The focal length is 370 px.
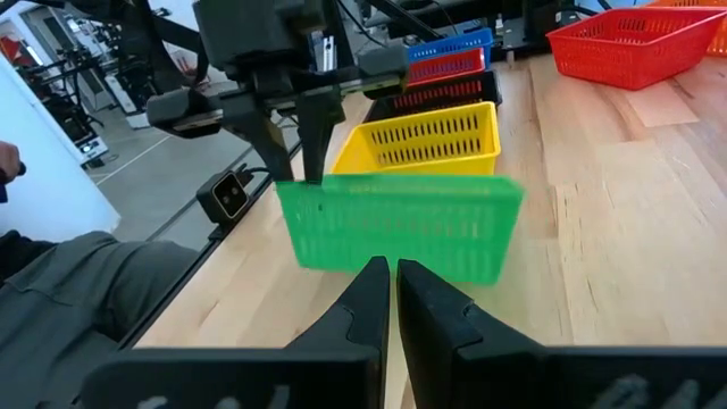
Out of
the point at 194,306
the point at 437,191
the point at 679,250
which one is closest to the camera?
the point at 437,191

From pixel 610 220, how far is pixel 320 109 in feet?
0.77

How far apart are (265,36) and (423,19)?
35.40 inches

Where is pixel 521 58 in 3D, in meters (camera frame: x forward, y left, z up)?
(0.623, -0.275, 0.255)

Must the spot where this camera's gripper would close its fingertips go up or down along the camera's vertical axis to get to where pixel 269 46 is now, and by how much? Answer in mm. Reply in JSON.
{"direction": "up", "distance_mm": 107}

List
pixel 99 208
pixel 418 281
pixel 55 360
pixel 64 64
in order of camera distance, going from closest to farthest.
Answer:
pixel 418 281 → pixel 55 360 → pixel 99 208 → pixel 64 64

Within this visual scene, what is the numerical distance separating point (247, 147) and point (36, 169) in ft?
4.37

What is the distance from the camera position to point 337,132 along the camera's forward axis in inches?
22.95

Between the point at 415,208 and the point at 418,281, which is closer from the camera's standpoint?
the point at 418,281

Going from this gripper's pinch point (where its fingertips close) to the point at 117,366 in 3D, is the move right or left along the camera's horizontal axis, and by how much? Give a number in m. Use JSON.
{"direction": "left", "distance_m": 0.034}

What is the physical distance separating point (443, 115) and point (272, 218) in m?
0.22

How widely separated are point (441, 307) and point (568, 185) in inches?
12.04

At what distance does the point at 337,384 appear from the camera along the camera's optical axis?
36mm

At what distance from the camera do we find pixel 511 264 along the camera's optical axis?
0.27 meters

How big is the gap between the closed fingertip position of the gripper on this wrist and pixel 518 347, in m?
0.05

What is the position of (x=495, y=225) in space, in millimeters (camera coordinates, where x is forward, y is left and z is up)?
(210, -77, -10)

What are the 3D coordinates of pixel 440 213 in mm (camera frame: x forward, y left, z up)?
(218, -47, -3)

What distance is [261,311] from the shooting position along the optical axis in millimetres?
305

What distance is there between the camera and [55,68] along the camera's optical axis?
11.419 feet

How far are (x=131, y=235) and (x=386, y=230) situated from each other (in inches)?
96.67

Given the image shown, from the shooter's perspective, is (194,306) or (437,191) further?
(194,306)

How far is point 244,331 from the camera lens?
294 mm

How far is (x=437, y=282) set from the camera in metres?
0.09

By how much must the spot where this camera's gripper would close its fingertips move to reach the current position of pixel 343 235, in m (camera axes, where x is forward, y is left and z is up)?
(0.142, 0.022, 0.000)

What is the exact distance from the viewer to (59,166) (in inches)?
80.88

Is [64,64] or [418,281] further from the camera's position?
[64,64]

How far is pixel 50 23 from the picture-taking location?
3.63m
